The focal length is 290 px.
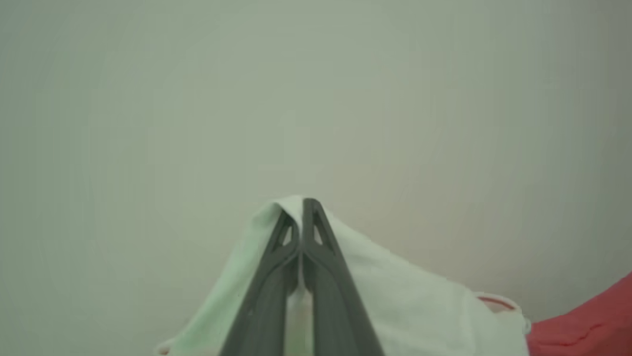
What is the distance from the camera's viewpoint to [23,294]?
6.57 inches

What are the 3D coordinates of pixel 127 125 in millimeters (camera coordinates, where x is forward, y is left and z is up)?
(201, 138, 39)

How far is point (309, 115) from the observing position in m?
0.328

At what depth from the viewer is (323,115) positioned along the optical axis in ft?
1.104

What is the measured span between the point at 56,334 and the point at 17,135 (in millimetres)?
141

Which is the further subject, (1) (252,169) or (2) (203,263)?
(1) (252,169)

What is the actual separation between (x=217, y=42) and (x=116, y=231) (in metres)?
0.186

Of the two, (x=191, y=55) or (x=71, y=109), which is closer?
(x=71, y=109)

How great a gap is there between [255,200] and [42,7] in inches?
8.15

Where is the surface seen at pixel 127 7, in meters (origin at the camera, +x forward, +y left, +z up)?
(0.209, 0.142, 0.129)

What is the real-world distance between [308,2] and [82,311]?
0.362m

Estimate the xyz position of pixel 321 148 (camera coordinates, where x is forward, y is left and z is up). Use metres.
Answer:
(0.336, -0.006, 0.034)

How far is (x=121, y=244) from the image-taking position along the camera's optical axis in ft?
0.640

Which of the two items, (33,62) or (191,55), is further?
(191,55)

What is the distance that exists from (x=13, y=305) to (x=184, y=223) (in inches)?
4.92

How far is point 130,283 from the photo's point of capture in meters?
0.196

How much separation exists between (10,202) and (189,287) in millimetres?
134

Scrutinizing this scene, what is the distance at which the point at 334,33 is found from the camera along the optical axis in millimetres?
338

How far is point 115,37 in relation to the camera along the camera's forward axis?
0.667 feet

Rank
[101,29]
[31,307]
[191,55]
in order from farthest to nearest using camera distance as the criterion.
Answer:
1. [191,55]
2. [101,29]
3. [31,307]

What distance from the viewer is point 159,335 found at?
0.202 metres

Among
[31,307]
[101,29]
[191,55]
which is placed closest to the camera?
[31,307]

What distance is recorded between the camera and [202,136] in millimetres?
225
